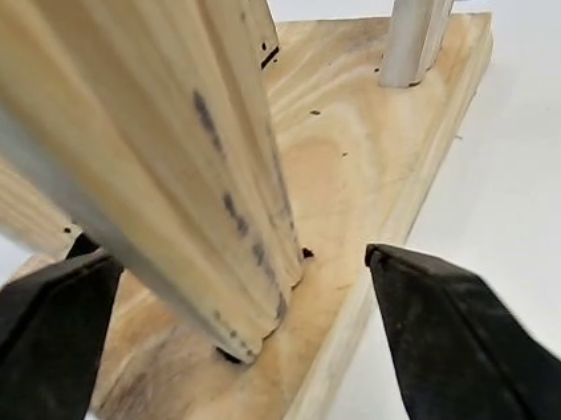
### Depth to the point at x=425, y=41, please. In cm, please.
roughly 18.6 centimeters

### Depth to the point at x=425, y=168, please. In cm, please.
roughly 16.8 centimeters

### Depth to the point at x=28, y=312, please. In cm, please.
roughly 6.2 centimeters

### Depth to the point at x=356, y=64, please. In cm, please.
roughly 22.3 centimeters

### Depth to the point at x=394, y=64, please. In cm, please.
roughly 19.5 centimeters

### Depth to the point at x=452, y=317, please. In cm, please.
roughly 6.7 centimeters

